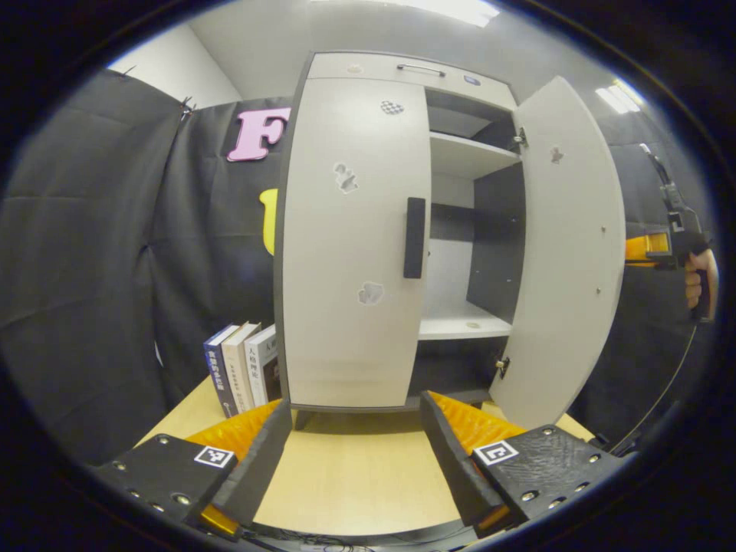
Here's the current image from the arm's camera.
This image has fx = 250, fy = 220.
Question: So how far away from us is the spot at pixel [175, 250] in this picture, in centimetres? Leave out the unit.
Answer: 78.4

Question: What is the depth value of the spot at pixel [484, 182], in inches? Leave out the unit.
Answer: 24.9

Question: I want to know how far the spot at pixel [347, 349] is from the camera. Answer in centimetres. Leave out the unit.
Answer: 46.1

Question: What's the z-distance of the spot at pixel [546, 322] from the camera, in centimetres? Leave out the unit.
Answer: 39.0

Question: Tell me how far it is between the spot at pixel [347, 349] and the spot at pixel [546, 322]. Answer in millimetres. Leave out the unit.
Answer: 410

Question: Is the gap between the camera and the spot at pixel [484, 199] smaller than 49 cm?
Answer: No.

